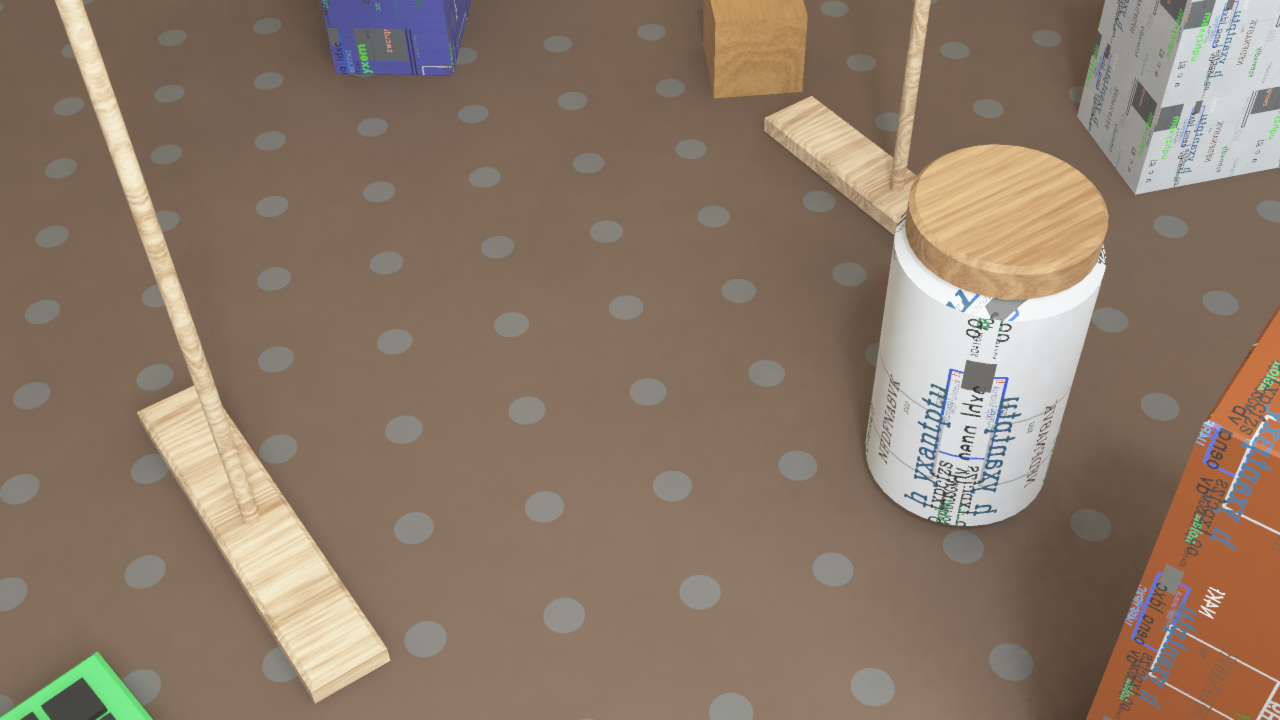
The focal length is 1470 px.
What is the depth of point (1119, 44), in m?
0.684
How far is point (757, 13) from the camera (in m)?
0.727
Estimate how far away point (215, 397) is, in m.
0.509
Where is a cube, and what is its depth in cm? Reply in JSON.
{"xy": [754, 46], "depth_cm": 73.5}
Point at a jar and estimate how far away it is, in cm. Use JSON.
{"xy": [983, 331], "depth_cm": 48.5}
